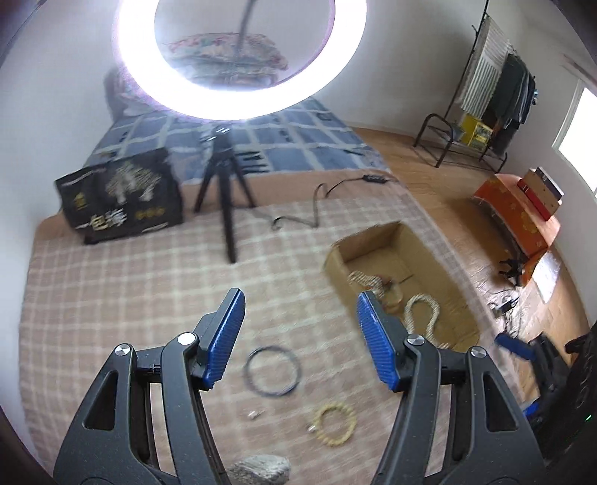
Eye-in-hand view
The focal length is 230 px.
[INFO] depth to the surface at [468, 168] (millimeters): 1826
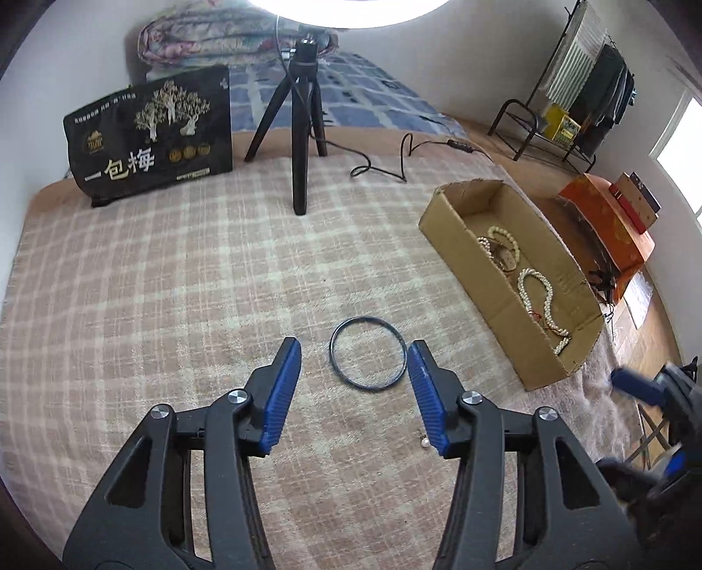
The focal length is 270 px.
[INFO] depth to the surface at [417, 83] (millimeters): 1389
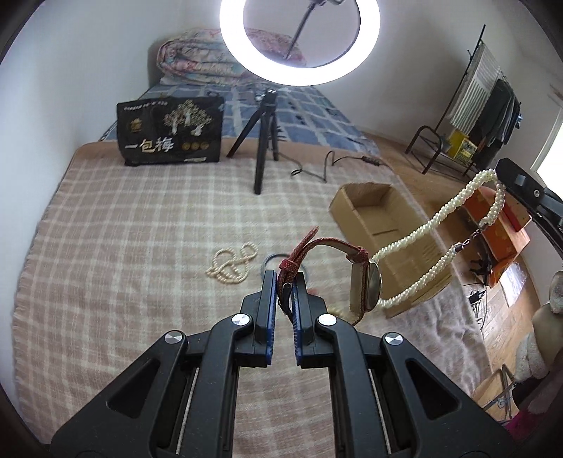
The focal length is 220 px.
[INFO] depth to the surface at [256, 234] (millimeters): 358
